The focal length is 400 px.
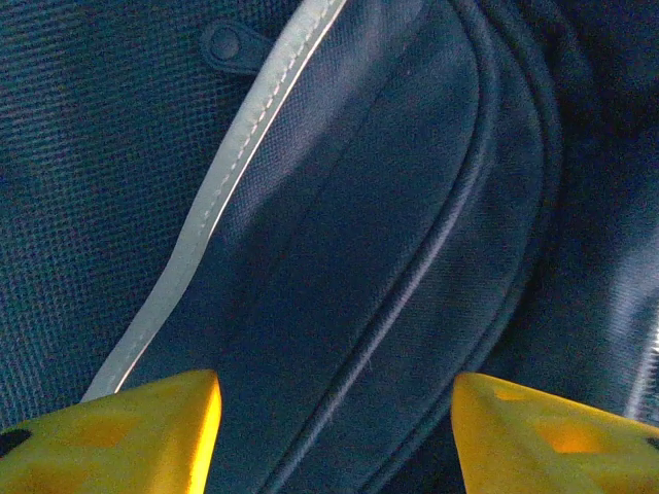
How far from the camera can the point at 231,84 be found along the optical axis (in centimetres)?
10.1

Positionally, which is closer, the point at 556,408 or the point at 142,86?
the point at 556,408

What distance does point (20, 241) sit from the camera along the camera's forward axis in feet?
0.34

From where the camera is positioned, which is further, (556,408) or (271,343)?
(271,343)

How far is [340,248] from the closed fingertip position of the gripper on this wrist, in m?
0.04

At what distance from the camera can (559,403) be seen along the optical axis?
0.07 metres

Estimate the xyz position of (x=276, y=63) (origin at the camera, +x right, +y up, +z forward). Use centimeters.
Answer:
(-1.3, 4.4, 9.5)

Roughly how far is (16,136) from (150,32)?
0.04 metres

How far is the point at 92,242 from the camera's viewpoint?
0.340 ft

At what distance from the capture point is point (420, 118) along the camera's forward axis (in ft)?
0.35

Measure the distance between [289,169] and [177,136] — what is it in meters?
0.03

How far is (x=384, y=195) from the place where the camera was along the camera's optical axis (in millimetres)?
110

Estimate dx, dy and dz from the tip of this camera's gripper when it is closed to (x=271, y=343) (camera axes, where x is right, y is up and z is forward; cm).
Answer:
(-1.8, 0.7, 2.0)

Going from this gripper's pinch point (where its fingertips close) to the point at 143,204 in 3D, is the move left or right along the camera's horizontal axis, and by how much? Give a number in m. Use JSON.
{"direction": "left", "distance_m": 0.050}

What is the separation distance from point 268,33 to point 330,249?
0.189 ft

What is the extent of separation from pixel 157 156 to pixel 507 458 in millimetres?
101

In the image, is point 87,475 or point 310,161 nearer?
point 87,475

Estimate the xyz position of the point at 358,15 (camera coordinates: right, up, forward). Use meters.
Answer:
(0.007, 0.056, 0.096)

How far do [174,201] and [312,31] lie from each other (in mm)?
54

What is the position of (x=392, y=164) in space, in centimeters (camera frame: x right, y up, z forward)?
(1.7, 2.2, 10.9)

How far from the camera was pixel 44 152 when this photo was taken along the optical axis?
100mm

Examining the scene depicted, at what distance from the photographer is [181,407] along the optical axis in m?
0.07

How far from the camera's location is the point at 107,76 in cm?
10.0

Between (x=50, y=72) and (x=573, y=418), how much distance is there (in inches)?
5.38
